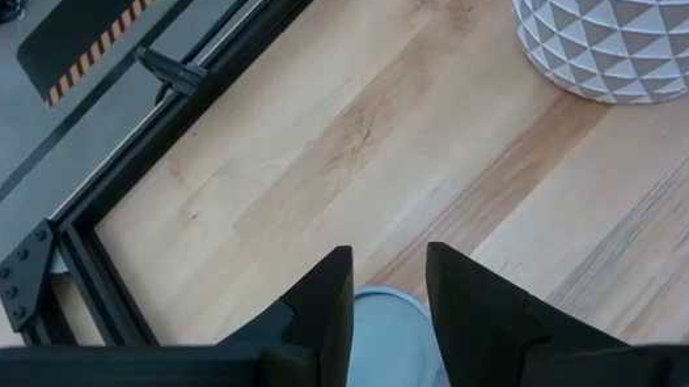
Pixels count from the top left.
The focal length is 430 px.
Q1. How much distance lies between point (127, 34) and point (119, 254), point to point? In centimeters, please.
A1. 201.5 centimeters.

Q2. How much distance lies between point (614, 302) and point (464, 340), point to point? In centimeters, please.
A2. 18.2 centimeters.

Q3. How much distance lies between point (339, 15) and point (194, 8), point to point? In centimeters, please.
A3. 179.1 centimeters.

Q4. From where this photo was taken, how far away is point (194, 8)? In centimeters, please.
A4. 185.9 centimeters.

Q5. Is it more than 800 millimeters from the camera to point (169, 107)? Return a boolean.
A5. False

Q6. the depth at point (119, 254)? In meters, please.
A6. 0.337 meters.

